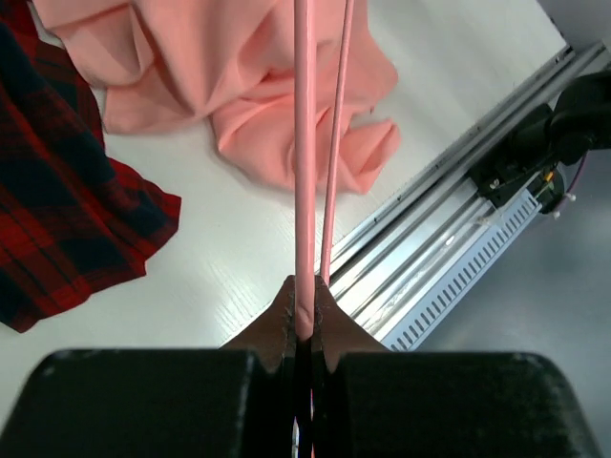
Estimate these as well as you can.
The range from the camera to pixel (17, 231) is 28.5 cm.
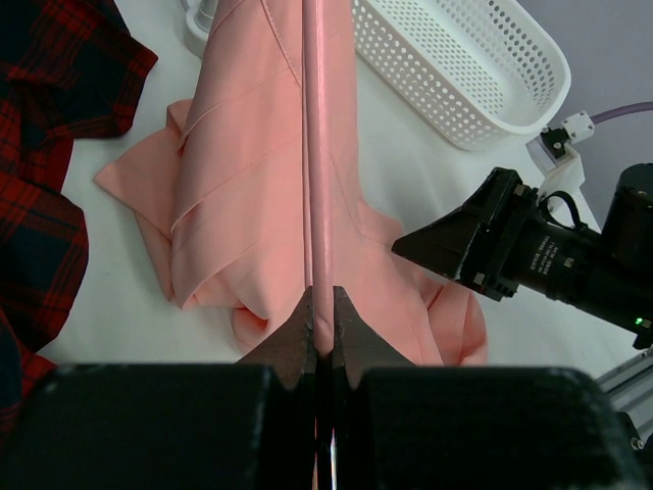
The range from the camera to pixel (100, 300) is 33.8 cm.
